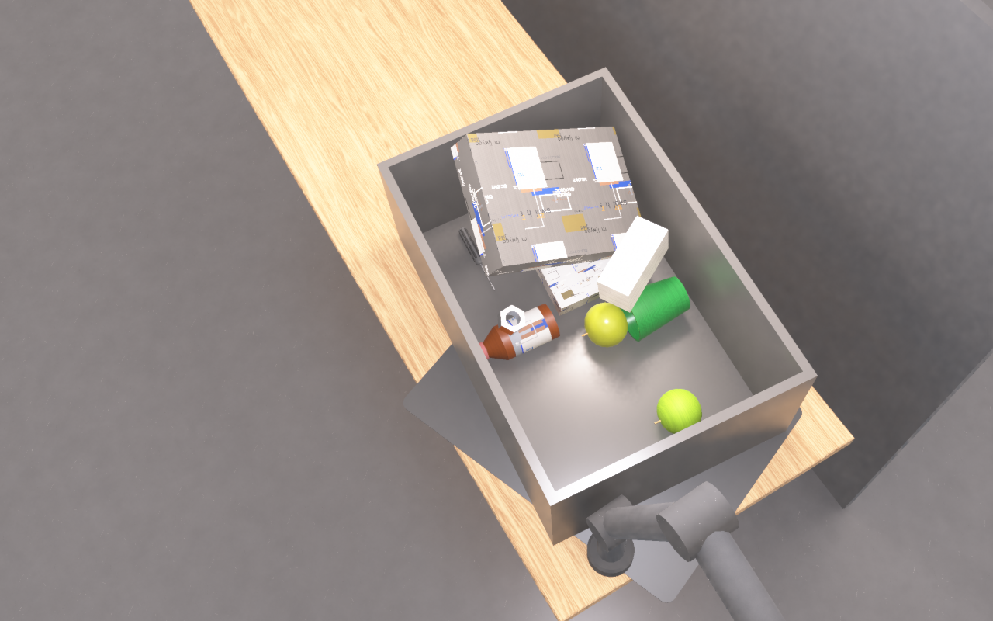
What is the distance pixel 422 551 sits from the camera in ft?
7.405

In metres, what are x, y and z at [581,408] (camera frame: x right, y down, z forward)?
(0.134, 0.155, 1.543)

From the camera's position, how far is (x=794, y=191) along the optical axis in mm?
1725

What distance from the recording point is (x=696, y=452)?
1.368m

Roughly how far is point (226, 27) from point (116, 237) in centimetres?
97.1

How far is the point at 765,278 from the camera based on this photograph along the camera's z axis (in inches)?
78.76

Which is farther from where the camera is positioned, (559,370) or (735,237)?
(735,237)

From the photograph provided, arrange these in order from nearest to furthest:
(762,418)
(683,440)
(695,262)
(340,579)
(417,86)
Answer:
(683,440) → (762,418) → (695,262) → (417,86) → (340,579)

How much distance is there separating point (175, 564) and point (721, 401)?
1.406 meters

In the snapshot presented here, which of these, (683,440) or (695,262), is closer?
(683,440)

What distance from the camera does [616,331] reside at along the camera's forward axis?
153.4cm

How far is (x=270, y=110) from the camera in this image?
186.0cm

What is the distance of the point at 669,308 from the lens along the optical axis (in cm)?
153.9

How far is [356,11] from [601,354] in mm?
889

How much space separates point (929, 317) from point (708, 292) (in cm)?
35.6

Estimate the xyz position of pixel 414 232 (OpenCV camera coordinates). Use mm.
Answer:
(-122, -116, 1455)

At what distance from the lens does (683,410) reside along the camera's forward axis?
1.458 m
